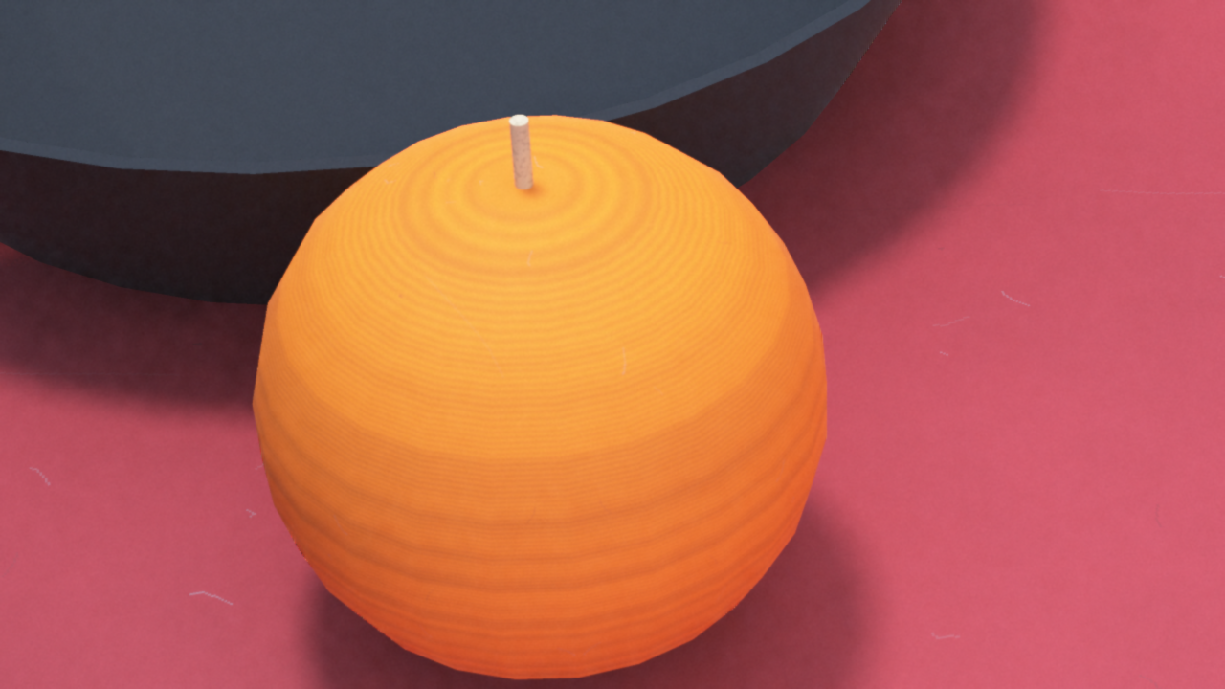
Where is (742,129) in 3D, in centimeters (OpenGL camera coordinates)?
(2.1, 3.5, -46.2)

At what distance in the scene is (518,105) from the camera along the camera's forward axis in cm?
50.6

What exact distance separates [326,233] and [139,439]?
0.083 metres

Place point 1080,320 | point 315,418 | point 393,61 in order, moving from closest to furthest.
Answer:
point 315,418, point 1080,320, point 393,61

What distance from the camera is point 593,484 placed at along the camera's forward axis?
356 mm

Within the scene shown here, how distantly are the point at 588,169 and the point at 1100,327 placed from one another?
0.391ft

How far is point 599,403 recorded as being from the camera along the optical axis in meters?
0.355

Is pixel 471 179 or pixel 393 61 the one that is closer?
pixel 471 179

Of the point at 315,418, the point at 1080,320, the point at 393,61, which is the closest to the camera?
the point at 315,418

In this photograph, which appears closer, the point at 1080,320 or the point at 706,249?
the point at 706,249

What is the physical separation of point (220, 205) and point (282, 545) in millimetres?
54

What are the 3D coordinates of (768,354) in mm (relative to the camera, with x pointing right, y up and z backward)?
(20, -1, -368)

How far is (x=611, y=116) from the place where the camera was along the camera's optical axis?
430mm

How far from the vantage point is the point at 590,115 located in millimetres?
431

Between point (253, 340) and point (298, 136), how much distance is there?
0.172ft

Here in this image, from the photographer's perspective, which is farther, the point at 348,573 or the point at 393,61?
the point at 393,61

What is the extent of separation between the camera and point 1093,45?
51.9 cm

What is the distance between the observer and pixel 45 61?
524 mm

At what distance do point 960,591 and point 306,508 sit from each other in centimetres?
10.0

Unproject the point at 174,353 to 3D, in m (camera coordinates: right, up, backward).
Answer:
(-0.072, -0.001, -0.463)

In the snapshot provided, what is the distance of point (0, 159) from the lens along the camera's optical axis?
1.428 ft

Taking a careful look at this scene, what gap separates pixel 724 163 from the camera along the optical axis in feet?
1.548

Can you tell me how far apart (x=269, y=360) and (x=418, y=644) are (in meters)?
0.043
